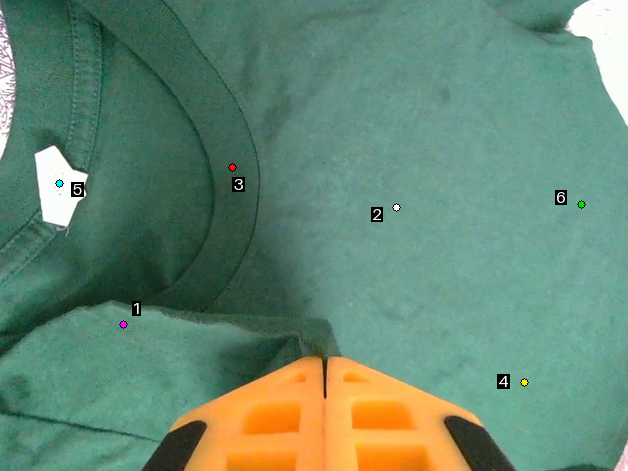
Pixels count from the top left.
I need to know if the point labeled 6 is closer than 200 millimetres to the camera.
nope

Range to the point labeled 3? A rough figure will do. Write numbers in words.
two hundred millimetres

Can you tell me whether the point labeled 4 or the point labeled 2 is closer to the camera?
the point labeled 2

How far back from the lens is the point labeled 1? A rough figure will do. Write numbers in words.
one hundred seventy millimetres

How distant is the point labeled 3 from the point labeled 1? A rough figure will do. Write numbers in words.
ninety-two millimetres

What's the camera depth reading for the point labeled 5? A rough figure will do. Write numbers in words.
one hundred sixty-five millimetres

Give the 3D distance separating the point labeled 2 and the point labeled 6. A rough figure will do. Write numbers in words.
two hundred three millimetres

